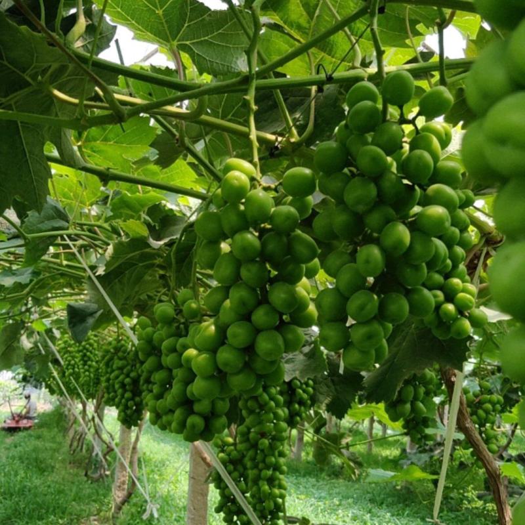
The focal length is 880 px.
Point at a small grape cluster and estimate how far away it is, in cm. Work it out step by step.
Location: (393, 226)
Edges: (377, 362), (393, 73)
Apparent size = √((393 − 377)² + (362 − 73)²) = 289 px
Actual size ≈ 18.8 cm
Depth = focal length × actual size / apparent size = 880 × 18.8 / 289 = 57.2 cm
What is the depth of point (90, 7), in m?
0.821
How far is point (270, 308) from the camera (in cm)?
58.3
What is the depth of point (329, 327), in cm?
57.1
